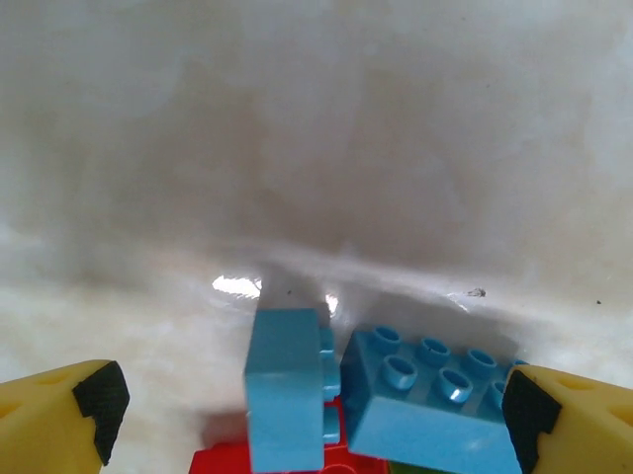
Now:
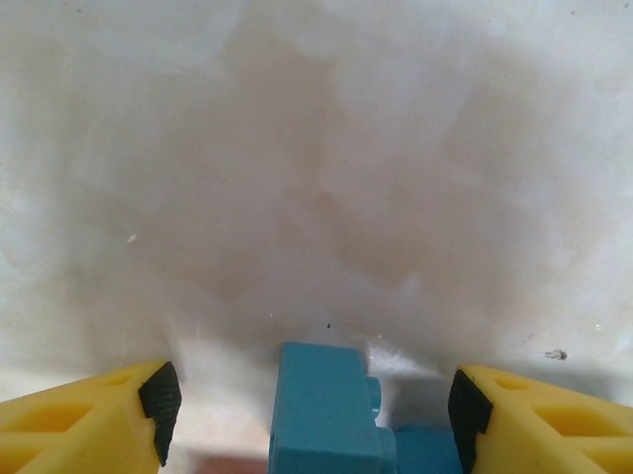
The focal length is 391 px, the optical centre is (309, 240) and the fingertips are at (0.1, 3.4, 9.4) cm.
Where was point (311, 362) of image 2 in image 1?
[275, 321]
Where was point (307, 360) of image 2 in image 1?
[272, 320]
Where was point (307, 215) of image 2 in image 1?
[257, 208]
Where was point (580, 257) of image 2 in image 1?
[475, 211]
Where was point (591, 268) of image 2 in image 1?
[487, 219]
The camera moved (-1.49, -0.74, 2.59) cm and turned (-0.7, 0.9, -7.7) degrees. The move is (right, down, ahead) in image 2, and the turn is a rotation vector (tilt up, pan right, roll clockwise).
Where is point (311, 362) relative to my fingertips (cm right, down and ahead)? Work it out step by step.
Same point in image 1: (275, 321)
Lens distortion: small
With the camera's turn undone = (275, 321) rotated by (0.7, -0.9, 7.7) degrees = (259, 310)
Shift in x = 259 - 311 = -52 px
Pixels from centre = 259 - 309 = -50 px
Depth = (focal length * move right - pixels from centre * move ahead) / shift = (391 * (-1.49) - (-50) * 2.59) / (-52) = (-582.59 - (-129.5)) / (-52) = -453.09 / (-52) = 8.7 cm
Right of the camera = (x - centre x) * depth / focal length = (311 - 309) * 8.7 / 391 = 0.0 cm
Down from the camera = (y - centre y) * depth / focal length = (362 - 240) * 8.7 / 391 = 2.7 cm
From the fingertips = (right, down, depth) - fingertips = (0.0, 2.7, 8.7) - (0.1, 3.4, 9.4) = (-0.1, -0.7, -0.7) cm
Would closing now pinch that exact spot? yes
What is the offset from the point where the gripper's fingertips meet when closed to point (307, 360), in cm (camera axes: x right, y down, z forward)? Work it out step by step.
Same point in image 1: (272, 320)
Lens distortion: small
With the camera's turn undone = (272, 320) rotated by (0.7, -0.9, 7.7) degrees = (256, 309)
Shift in x = 256 - 307 = -51 px
Pixels from centre = 256 - 309 = -53 px
Depth = (focal length * move right - pixels from centre * move ahead) / shift = (391 * (-1.49) - (-53) * 2.59) / (-51) = (-582.59 - (-137.27)) / (-51) = -445.32 / (-51) = 8.7 cm
Right of the camera = (x - centre x) * depth / focal length = (307 - 309) * 8.7 / 391 = 0.0 cm
Down from the camera = (y - centre y) * depth / focal length = (360 - 240) * 8.7 / 391 = 2.7 cm
From the fingertips = (right, down, depth) - fingertips = (0.0, 2.7, 8.7) - (0.1, 3.4, 9.4) = (-0.1, -0.7, -0.7) cm
Would closing now pinch that exact spot? yes
